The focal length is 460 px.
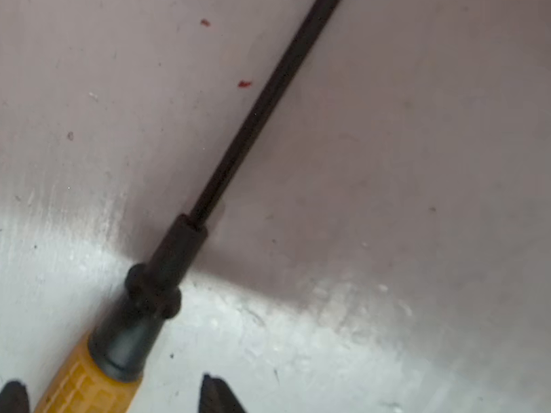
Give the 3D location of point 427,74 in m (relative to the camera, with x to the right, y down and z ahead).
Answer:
(0.030, -0.027, 0.111)

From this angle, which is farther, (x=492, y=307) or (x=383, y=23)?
(x=492, y=307)

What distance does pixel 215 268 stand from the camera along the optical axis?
0.407 feet

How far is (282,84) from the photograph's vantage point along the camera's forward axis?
0.354 ft

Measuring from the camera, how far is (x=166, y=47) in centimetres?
10.5

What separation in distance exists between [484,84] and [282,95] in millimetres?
39

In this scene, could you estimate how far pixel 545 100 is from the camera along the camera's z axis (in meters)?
0.114

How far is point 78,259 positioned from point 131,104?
46mm

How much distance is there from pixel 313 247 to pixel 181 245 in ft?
0.106

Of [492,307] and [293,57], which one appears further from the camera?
[492,307]

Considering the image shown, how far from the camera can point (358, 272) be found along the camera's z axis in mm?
126

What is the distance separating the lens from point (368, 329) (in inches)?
5.16

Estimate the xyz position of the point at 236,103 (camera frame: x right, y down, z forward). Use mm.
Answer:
(-9, -23, 110)

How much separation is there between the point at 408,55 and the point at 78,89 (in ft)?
0.247

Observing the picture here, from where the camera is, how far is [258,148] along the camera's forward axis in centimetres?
11.4

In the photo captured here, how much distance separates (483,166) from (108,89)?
8.4 centimetres

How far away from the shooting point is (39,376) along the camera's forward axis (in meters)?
0.136

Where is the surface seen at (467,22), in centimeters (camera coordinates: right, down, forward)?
(3.6, -3.6, 10.8)

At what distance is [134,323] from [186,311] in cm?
1.9

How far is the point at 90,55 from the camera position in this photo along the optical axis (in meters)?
0.104
